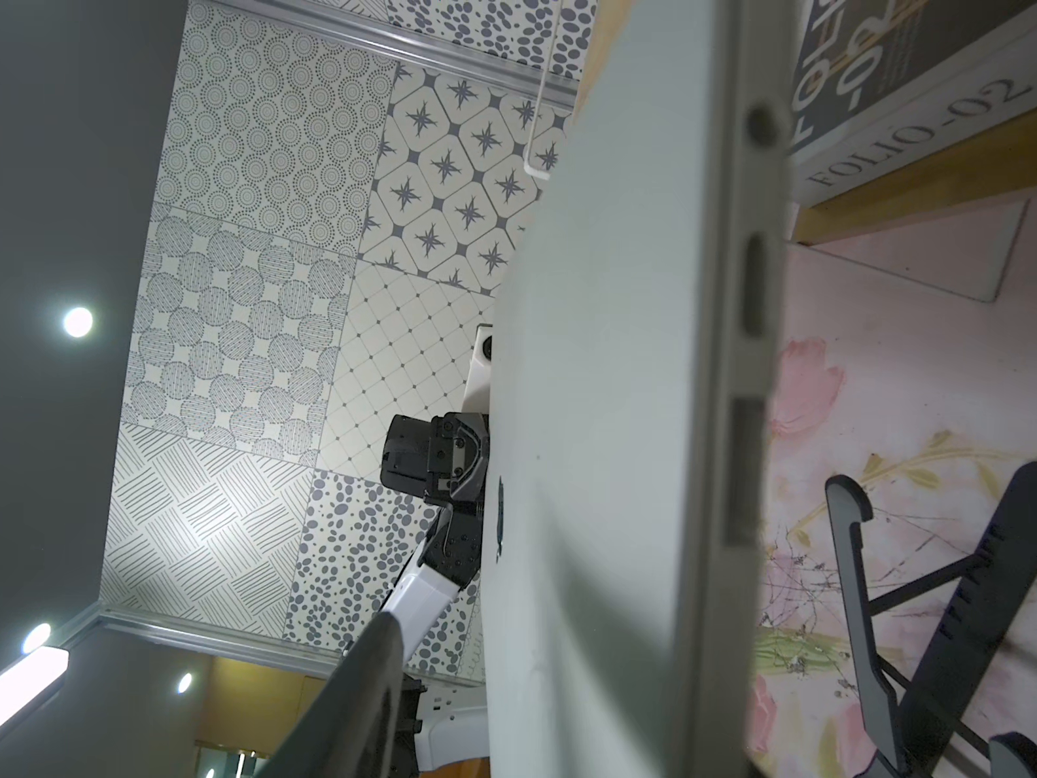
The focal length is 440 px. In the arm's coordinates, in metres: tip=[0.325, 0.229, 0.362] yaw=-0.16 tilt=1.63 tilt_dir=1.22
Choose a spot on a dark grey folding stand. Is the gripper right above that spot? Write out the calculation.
Dark grey folding stand: at (913, 726)
Going straight down, the gripper lands: right of the image
Offset right in the image: about -0.132 m
Offset up in the image: about 0.165 m
Image right, in the arm's axes = (cos(yaw), sin(yaw)) = (cos(-0.16), sin(-0.16)) = (0.987, -0.159)
Image up, in the arm's axes = (-sin(yaw), cos(yaw)) = (0.159, 0.987)
Move = offset right * image right + offset up * image up = -0.132 * (0.987, -0.159) + 0.165 * (0.159, 0.987) = (-0.104, 0.184) m
Goal = tip + move = (0.325, 0.229) + (-0.104, 0.184) = (0.221, 0.413) m
Length of the move = sqrt((-0.104)^2 + 0.184^2) = 0.211 m
Lined up (within 0.02 m)? 0.211 >= 0.02, so no
